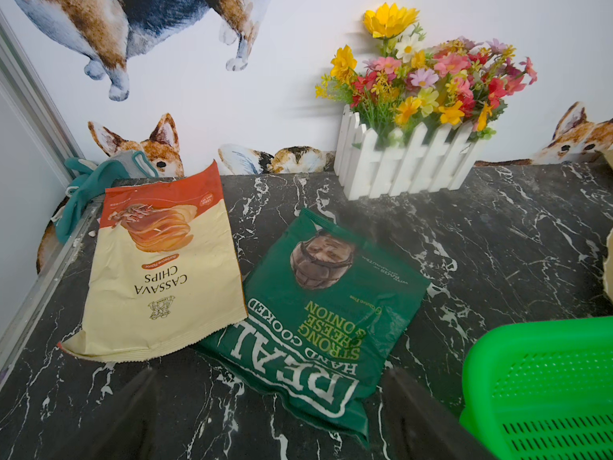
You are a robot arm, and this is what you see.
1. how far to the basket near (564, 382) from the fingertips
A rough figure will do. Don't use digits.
Thirty centimetres.
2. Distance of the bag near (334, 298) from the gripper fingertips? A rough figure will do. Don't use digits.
Twenty-one centimetres.
